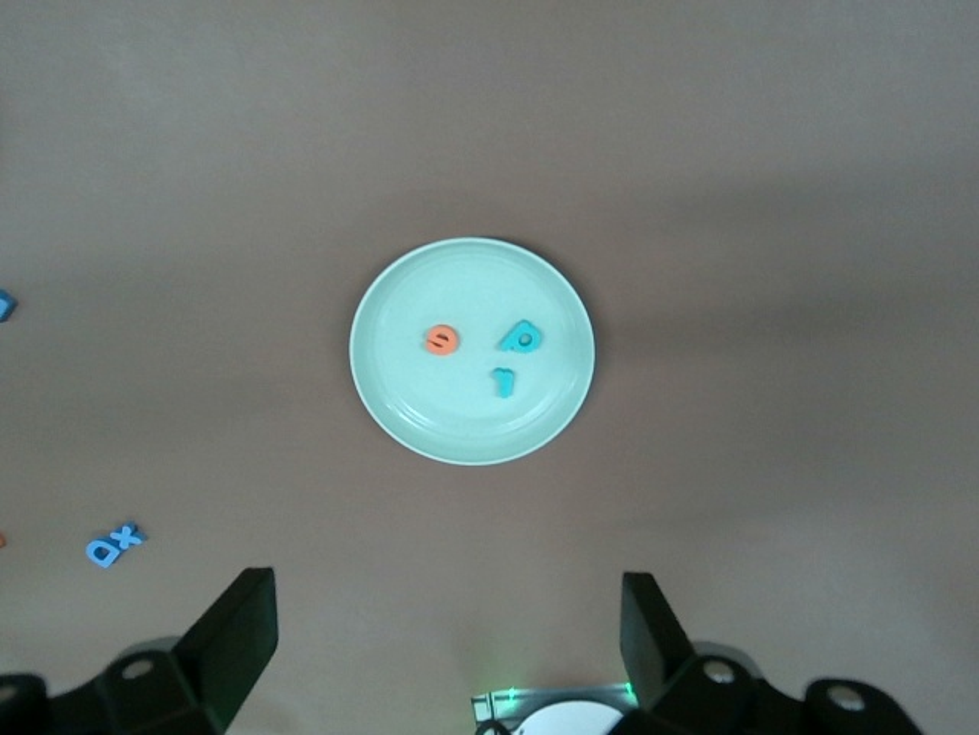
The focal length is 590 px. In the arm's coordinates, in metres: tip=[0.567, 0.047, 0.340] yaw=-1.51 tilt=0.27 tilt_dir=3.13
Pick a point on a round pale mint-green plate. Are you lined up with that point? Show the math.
Round pale mint-green plate: pixel (403, 418)
Where the gripper would land: (484, 286)
Error right in the picture ≈ -0.072 m
Error up in the picture ≈ -0.117 m
Picture right, in the arm's axes = (cos(yaw), sin(yaw)) = (cos(-1.51), sin(-1.51)) = (0.061, -0.998)
Picture up, in the arm's axes = (-sin(yaw), cos(yaw)) = (0.998, 0.061)
Move = error right × picture right + error up × picture up = -0.072 × (0.061, -0.998) + (-0.117) × (0.998, 0.061) = (-0.121, 0.065) m
Target = tip + move = (0.567, 0.047) + (-0.121, 0.065) = (0.446, 0.112) m
Distance to move = √((-0.121)² + 0.065²) = 0.137 m
Lined up (within 0.02 m)? 0.137 ≥ 0.02, so no
